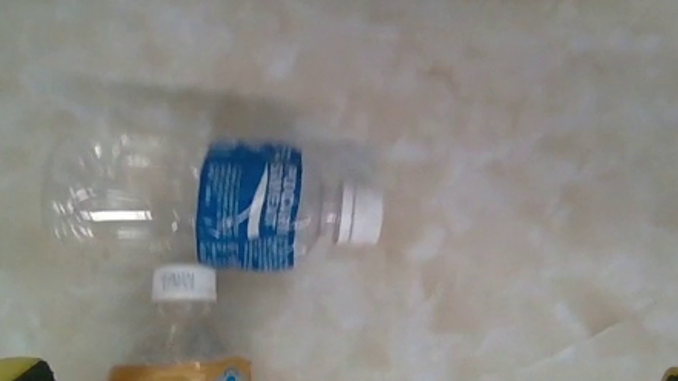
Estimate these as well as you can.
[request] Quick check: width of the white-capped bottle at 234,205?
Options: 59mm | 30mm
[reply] 59mm
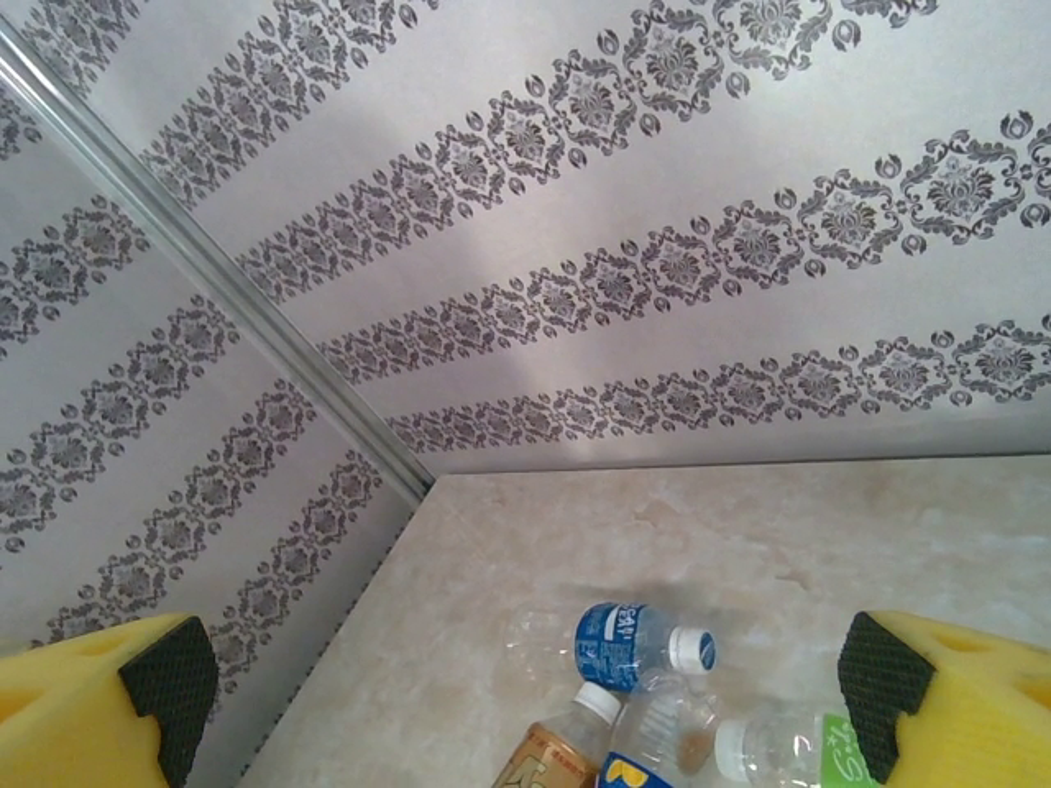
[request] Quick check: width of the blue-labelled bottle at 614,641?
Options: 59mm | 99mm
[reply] 59mm
